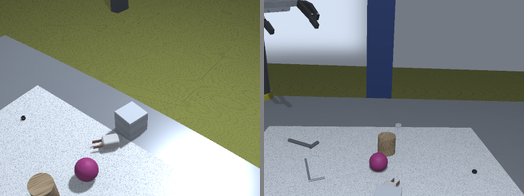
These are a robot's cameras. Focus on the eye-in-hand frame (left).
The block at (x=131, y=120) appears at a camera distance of 463 mm.
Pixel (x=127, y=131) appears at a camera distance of 476 mm.
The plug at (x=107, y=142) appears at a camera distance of 457 mm.
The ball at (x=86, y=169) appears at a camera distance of 391 mm.
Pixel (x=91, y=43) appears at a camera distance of 2395 mm.
